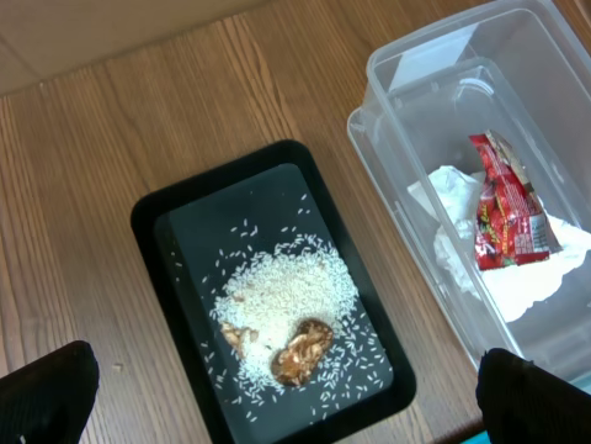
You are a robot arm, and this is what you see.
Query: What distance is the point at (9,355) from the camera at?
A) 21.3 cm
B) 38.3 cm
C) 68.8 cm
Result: B
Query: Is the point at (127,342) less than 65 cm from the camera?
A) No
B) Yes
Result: B
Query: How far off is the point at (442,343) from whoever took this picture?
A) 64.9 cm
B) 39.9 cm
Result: B
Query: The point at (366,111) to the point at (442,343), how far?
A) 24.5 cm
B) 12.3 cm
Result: A
